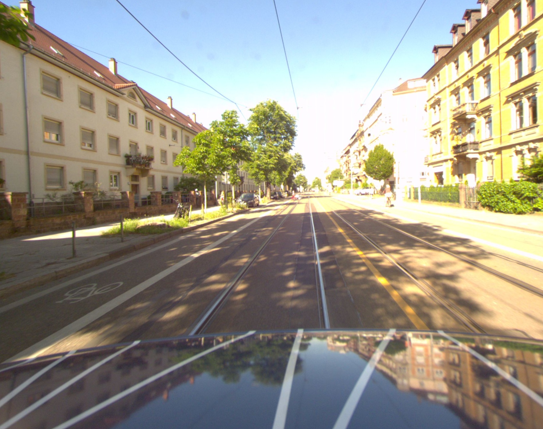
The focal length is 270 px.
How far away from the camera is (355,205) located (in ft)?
76.0

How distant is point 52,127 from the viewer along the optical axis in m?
18.9

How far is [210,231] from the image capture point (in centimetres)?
1275

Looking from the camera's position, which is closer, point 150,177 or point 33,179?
point 33,179

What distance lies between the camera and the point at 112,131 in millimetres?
23992

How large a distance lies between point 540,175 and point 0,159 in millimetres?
28228

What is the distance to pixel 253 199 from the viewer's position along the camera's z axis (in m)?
27.3

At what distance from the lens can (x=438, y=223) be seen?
1106 cm

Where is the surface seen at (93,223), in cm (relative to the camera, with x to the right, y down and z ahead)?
(-830, 34, 1407)

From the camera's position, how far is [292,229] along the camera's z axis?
1158 centimetres

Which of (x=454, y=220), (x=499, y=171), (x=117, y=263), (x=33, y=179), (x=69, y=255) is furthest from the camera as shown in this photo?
(x=499, y=171)

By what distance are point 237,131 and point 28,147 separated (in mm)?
12637

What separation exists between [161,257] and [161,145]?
2655 cm

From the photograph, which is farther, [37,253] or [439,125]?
[439,125]

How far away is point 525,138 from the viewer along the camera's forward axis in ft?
56.0

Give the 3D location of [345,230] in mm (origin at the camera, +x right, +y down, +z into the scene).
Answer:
(2938, 610, 10307)

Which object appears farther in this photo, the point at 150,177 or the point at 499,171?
the point at 150,177

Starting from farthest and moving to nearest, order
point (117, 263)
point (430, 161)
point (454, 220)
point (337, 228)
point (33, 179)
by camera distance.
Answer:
point (430, 161) > point (33, 179) > point (454, 220) > point (337, 228) > point (117, 263)

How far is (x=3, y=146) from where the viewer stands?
16.1 meters

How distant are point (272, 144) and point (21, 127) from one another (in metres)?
27.6

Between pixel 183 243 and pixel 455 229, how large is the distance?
979 centimetres

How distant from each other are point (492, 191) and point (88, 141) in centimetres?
2700

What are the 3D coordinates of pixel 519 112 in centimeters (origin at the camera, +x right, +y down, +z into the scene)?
(1860, -753, 1786)
